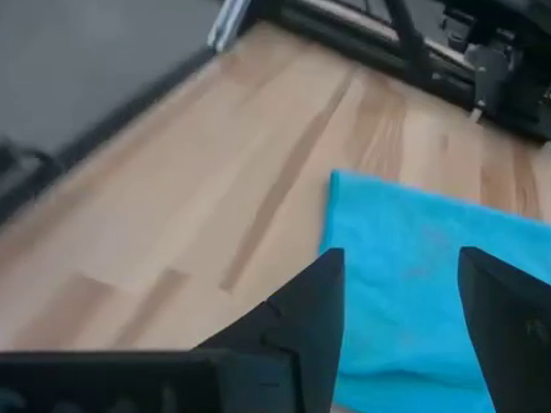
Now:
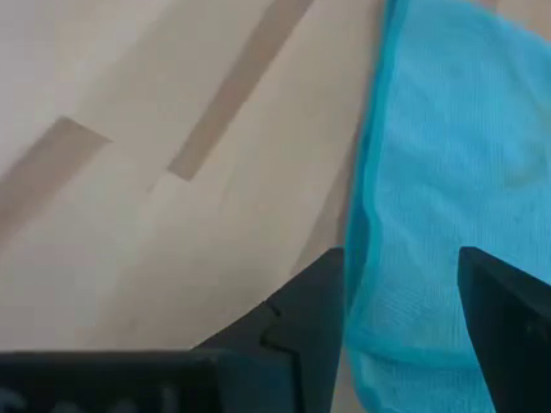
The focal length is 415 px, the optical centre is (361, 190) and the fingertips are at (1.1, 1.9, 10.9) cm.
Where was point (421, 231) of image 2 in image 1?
[357, 307]
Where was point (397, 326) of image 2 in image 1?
[348, 358]
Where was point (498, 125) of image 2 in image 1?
[400, 244]
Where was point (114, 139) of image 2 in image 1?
[192, 274]
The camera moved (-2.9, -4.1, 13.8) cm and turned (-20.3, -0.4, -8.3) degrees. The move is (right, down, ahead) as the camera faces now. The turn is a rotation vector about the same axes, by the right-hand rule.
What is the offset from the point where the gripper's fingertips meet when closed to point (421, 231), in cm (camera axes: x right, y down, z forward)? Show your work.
Same point in image 1: (357, 307)
Lens distortion: small
With the camera's turn undone = (357, 307) rotated by (20.3, 0.4, 8.3) degrees = (354, 156)
Parallax in y = 156 − 231 = -75 px
Pixels from centre = 156 − 190 = -34 px
Depth = (focal length × move down − pixels from centre × move ahead) / parallax = (415 × (-4.1) − (-34) × 13.8) / (-75) = (-1701.5 − (-469.2)) / (-75) = -1232.3 / (-75) = 16.4 cm
Right of the camera = (x − centre x) × depth / focal length = (421 − 361) × 16.4 / 415 = 2.4 cm
Down from the camera = (y − centre y) × depth / focal length = (231 − 190) × 16.4 / 415 = 1.6 cm
Offset = (right, down, depth) − fingertips = (2.4, 1.6, 16.4) − (1.1, 1.9, 10.9) = (1.3, -0.3, 5.5) cm
Between the fingers? no
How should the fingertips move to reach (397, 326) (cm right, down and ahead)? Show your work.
Same point in image 1: (348, 358)
Lens distortion: small
With the camera's turn undone = (348, 358) rotated by (20.3, 0.4, 8.3) degrees = (340, 200)
Parallax in y = 200 − 326 = -126 px
Pixels from centre = 200 − 190 = 10 px
Depth = (focal length × move down − pixels from centre × move ahead) / parallax = (415 × (-4.1) − 10 × 13.8) / (-126) = (-1701.5 − 138) / (-126) = -1839.5 / (-126) = 14.6 cm
Right of the camera = (x − centre x) × depth / focal length = (397 − 361) × 14.6 / 415 = 1.3 cm
Down from the camera = (y − centre y) × depth / focal length = (326 − 190) × 14.6 / 415 = 4.8 cm
Offset = (right, down, depth) − fingertips = (1.3, 4.8, 14.6) − (1.1, 1.9, 10.9) = (0.2, 2.9, 3.7) cm
Between the fingers? no
